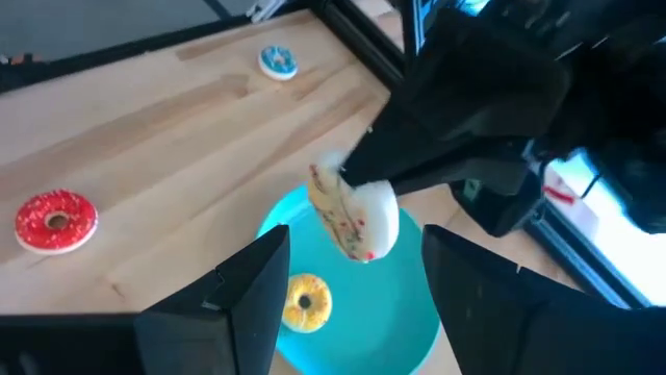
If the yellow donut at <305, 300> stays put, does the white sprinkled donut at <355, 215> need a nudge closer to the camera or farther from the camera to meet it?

farther

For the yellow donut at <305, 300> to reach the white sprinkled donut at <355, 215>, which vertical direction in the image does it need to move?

up

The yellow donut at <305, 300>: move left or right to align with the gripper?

right

